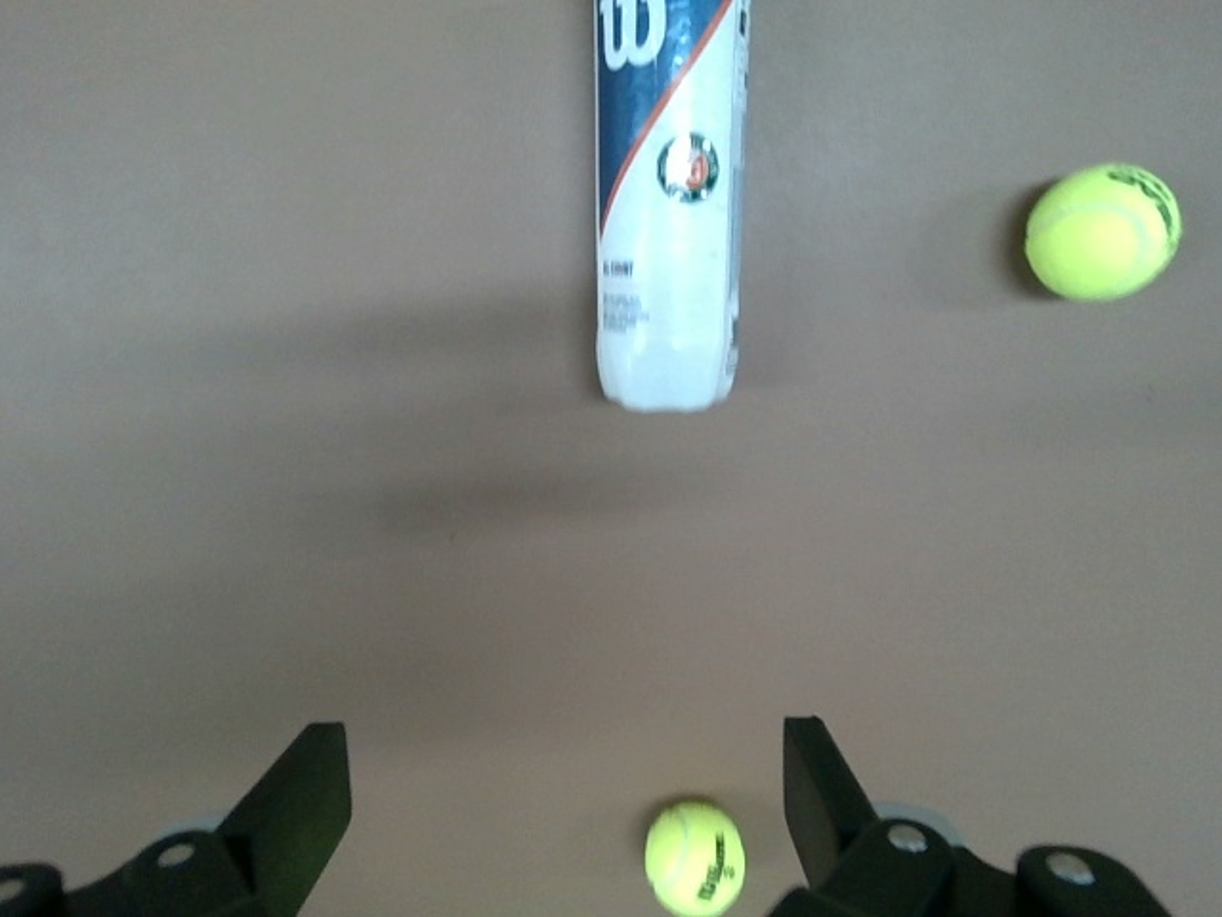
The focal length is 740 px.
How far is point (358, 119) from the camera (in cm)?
39.7
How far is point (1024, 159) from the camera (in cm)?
39.9
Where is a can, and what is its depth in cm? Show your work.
Location: (669, 201)
Edge pixels: (598, 206), (741, 206)
Apparent size = 741 - 598 = 143 px
Real size ≈ 6.9 cm
Depth = focal length · real size / apparent size = 740 · 6.9 / 143 = 35.7 cm
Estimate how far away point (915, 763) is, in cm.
51.7
